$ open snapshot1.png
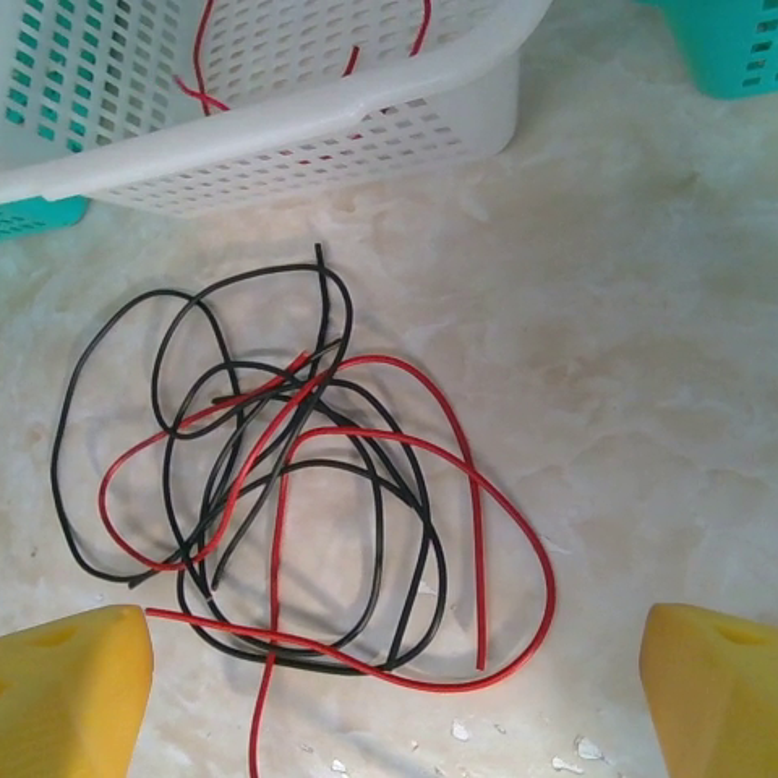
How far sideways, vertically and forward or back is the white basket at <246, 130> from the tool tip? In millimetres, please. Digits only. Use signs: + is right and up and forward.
-48, +60, +158
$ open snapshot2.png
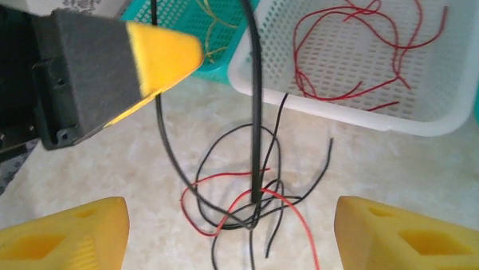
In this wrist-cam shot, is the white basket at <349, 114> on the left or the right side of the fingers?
right
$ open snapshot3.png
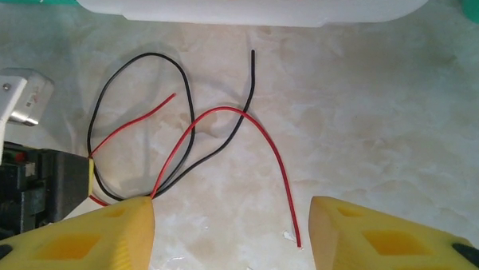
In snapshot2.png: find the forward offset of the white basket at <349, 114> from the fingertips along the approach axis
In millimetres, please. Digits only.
210
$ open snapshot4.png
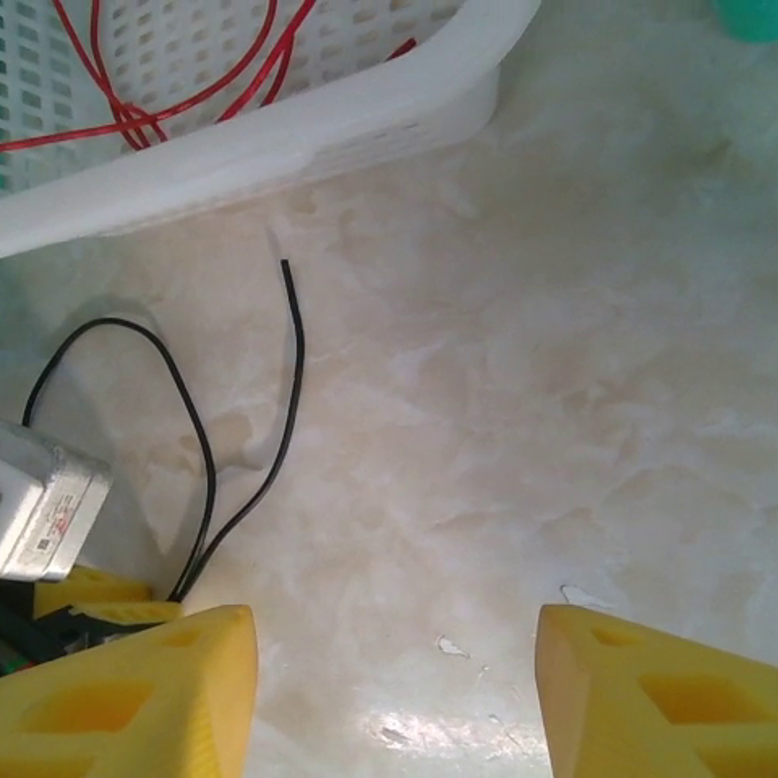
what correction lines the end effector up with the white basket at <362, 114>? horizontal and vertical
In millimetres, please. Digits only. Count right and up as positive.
-7, +67
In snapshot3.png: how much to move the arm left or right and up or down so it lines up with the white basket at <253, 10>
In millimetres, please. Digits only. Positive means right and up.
+15, +34
